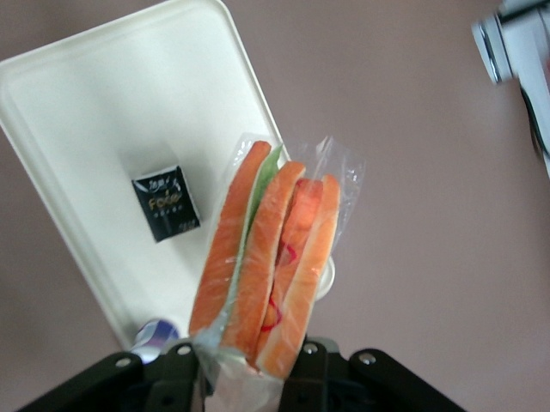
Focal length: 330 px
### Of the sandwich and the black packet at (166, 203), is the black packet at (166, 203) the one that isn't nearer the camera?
yes

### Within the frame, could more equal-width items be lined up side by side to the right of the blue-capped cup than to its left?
yes

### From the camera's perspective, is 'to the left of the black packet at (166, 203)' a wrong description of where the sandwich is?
yes

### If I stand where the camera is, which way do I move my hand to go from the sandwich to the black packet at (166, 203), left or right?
left

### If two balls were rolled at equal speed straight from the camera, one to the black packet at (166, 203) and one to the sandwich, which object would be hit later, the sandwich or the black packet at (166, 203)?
the black packet

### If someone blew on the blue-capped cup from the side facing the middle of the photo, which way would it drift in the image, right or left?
left

